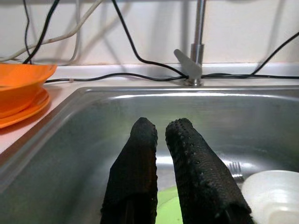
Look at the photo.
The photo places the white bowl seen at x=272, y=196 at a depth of 32.7 centimeters.
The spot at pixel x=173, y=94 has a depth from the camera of 38.5 centimeters.
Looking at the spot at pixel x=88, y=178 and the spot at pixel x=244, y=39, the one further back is the spot at pixel x=244, y=39.
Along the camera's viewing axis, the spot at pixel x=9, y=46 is 44.0 centimeters out.
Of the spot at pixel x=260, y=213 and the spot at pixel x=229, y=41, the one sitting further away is the spot at pixel x=229, y=41.
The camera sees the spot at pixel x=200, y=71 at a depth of 36.7 centimeters.
